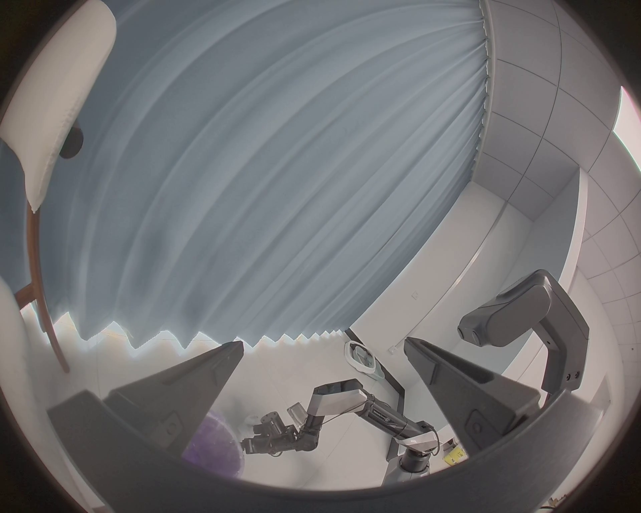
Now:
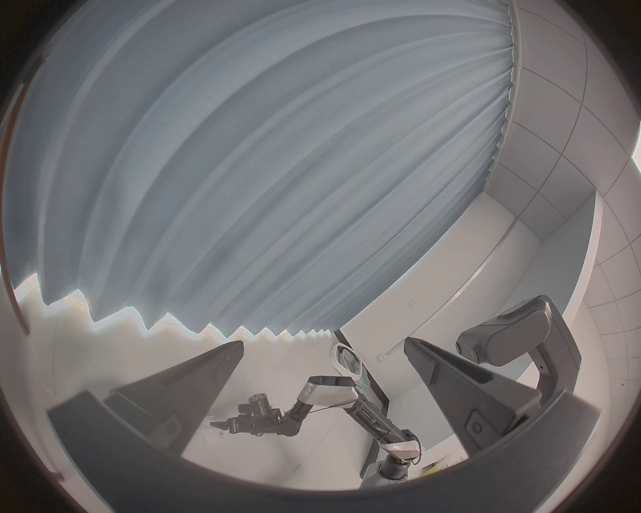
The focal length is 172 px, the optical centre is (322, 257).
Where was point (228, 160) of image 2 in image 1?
[248, 199]
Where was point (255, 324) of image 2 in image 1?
[276, 332]
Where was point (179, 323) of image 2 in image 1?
[210, 339]
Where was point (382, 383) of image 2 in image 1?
[396, 374]
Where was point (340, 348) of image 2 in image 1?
[352, 345]
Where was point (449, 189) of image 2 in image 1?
[436, 187]
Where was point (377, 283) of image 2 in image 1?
[380, 281]
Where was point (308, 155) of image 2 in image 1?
[314, 190]
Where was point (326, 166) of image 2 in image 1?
[327, 192]
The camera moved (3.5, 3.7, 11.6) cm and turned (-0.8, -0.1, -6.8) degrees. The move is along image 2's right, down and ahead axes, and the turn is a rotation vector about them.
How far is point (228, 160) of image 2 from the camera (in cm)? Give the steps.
Same point in image 1: (248, 199)
Lens distortion: too large to triangulate
Depth ≈ 36.8 cm
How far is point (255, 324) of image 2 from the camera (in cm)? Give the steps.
Same point in image 1: (276, 332)
Lens distortion: small
With the camera's turn undone = (276, 332) rotated by (0.8, 0.1, 6.8) degrees = (268, 323)
Disparity in x = 268 - 255 = 13 px
Pixels from centre = 268 - 322 = -54 px
Depth = (focal length * move right - pixels from centre * move ahead) / disparity = (172 * 3.5 - (-54) * 11.6) / 13 = (602 - (-626.4)) / 13 = 1228.4 / 13 = 94.5 cm
